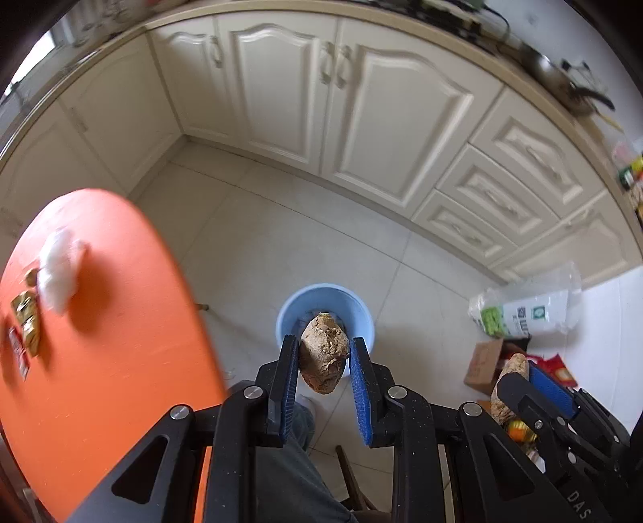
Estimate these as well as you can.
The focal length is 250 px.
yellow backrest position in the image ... yellow backrest not found
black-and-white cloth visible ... 0
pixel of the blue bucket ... (363, 318)
